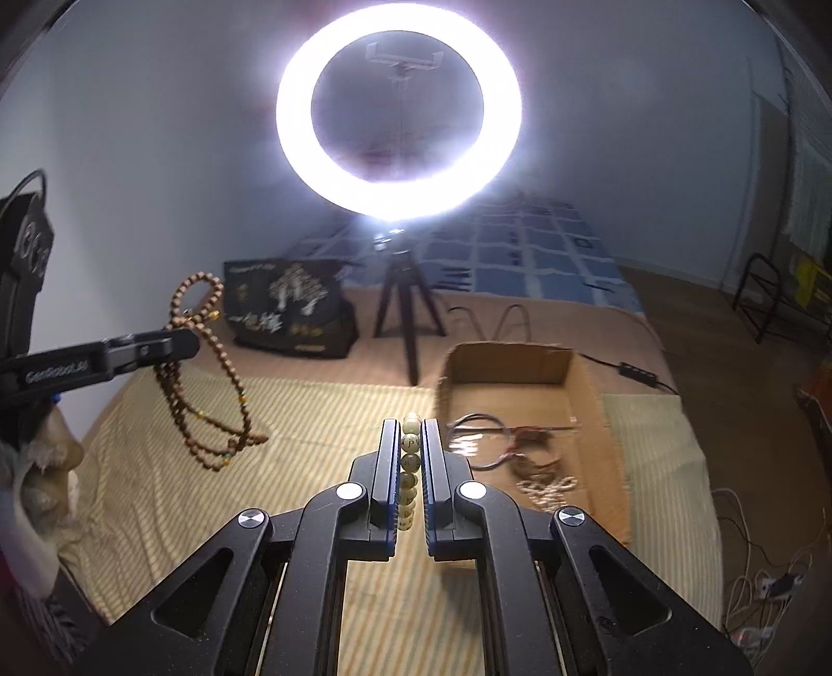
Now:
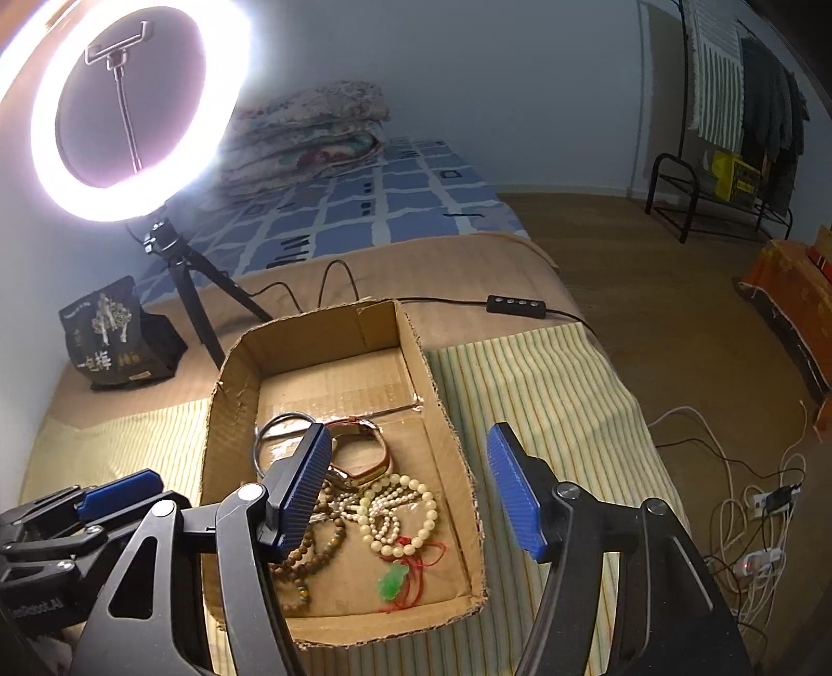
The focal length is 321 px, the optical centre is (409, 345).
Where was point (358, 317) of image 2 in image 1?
[545, 356]
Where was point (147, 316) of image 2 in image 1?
[343, 300]
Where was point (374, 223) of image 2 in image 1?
[526, 275]
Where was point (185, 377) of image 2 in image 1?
[363, 362]
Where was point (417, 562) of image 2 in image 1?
hidden
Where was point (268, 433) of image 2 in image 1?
[461, 425]
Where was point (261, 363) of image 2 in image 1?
[457, 371]
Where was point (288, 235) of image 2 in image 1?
[447, 263]
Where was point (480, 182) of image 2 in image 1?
[608, 257]
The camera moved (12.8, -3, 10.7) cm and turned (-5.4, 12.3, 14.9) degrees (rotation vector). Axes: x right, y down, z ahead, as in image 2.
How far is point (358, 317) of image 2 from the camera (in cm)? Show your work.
Match in image 1: (545, 356)
Lens distortion: too large to triangulate
Estimated depth ≈ 29.7 cm
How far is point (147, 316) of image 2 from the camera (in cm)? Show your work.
Match in image 1: (343, 300)
Lens distortion: too large to triangulate
Estimated depth ≈ 30.8 cm
